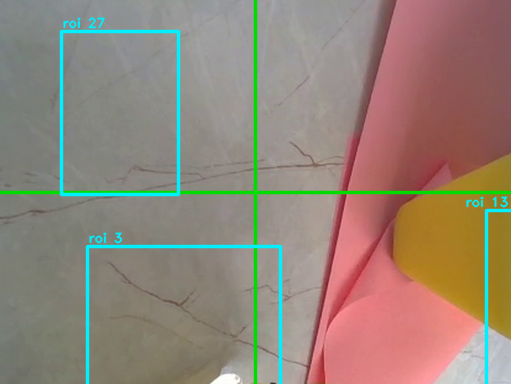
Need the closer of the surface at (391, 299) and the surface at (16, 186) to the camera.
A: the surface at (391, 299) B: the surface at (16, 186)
B
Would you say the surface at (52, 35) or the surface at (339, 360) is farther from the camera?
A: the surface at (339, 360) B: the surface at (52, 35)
A
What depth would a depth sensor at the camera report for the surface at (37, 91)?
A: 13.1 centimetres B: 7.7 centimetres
B
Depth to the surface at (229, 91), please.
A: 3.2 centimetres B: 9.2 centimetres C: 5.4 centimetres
B
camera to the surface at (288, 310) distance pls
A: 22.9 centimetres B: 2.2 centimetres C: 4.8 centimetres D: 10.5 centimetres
D
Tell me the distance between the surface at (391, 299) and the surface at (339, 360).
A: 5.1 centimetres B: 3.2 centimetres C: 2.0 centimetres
C
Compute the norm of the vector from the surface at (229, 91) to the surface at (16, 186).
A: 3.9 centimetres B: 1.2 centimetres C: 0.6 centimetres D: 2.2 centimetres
A
